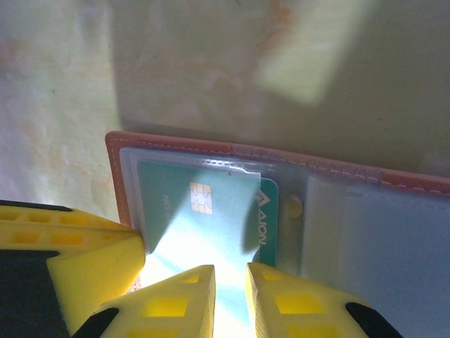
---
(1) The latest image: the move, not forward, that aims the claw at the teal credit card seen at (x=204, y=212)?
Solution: Left by 0.010 metres, then up by 0.017 metres
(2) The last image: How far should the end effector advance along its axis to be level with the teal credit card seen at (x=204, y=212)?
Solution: 0.013 metres
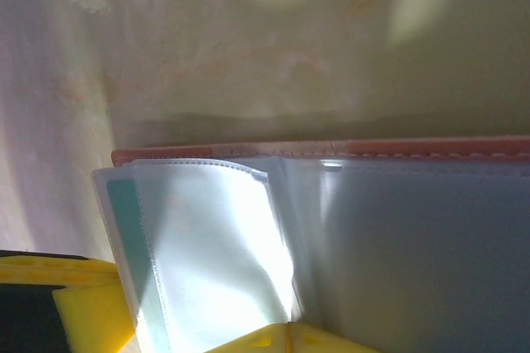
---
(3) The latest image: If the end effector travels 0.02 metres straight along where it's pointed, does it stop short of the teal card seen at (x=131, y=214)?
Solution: Yep
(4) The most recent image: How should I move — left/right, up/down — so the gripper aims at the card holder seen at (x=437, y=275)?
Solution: Right by 0.028 metres, then up by 0.033 metres
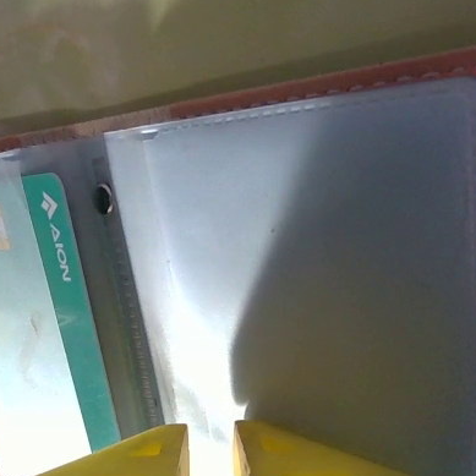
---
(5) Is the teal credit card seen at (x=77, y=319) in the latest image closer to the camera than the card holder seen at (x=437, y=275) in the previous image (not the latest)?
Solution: Nope
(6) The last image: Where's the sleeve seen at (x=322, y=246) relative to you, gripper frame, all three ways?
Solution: Right by 0.017 metres, then up by 0.043 metres, then back by 0.002 metres
